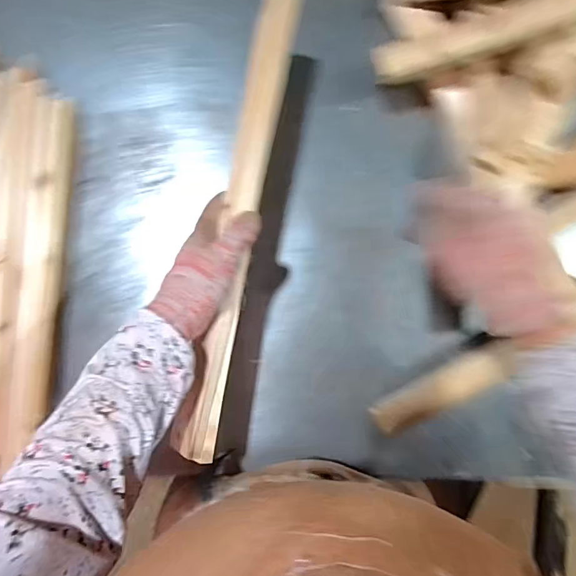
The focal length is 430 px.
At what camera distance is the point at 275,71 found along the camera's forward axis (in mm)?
453

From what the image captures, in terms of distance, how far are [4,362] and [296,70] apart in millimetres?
525

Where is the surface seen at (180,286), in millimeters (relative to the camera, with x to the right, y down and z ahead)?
(-98, 0, 386)

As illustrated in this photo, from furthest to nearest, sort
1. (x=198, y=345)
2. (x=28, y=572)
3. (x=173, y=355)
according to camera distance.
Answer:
(x=198, y=345)
(x=173, y=355)
(x=28, y=572)

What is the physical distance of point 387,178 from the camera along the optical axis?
58.7cm

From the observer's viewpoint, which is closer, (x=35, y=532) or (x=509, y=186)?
(x=35, y=532)

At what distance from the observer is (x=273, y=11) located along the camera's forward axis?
17.93 inches

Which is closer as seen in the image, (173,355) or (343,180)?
(173,355)

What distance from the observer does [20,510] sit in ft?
0.926

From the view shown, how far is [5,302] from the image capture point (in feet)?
1.681

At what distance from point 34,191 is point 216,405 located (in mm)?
351

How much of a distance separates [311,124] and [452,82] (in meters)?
0.178

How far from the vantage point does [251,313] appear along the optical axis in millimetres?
566

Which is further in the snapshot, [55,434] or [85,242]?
[85,242]

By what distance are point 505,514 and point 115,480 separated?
38.40 inches

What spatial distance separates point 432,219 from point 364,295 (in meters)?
0.127

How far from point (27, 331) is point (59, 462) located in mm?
271

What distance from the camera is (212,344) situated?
42.2cm

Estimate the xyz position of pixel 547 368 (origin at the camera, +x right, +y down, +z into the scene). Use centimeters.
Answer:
(21.8, 6.9, 37.3)

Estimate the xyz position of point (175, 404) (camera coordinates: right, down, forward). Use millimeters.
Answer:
(-100, 104, 374)

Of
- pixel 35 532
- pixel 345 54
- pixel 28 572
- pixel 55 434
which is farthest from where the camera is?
pixel 345 54

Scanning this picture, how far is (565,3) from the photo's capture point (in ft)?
1.656

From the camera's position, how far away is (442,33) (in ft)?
1.830
